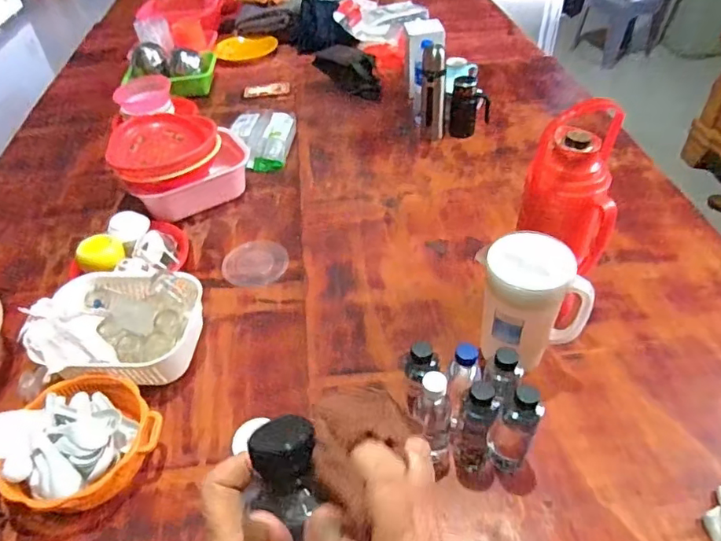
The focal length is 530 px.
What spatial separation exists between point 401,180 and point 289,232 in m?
0.32

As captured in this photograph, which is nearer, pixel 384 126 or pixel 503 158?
pixel 503 158

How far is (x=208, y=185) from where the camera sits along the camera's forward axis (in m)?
1.28

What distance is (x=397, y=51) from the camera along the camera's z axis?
179.3 cm

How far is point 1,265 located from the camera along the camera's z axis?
121.8 centimetres

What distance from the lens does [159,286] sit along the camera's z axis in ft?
3.25

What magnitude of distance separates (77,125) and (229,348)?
95.2 cm

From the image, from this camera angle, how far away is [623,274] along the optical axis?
3.419 ft

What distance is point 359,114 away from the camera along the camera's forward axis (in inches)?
63.14

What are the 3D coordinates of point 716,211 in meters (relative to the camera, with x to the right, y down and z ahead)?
(1.344, -0.221, 1.989)

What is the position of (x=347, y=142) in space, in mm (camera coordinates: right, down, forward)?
(-35, -360, 1481)

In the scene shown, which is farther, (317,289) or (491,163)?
(491,163)

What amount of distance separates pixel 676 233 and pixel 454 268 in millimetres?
511

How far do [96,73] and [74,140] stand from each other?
645 millimetres

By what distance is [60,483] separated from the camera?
774 millimetres

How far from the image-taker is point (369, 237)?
118.9 cm

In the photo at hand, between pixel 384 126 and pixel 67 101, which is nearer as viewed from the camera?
pixel 384 126

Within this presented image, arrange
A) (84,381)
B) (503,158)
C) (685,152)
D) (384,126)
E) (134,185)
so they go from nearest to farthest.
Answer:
(84,381) → (134,185) → (503,158) → (384,126) → (685,152)

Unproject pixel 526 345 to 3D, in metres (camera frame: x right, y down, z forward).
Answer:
(0.259, 0.117, 0.822)

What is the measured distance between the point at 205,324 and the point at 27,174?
2.773ft

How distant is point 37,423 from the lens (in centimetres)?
83.0

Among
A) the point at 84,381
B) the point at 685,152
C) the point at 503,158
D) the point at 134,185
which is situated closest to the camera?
the point at 84,381

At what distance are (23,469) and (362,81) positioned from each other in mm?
1373
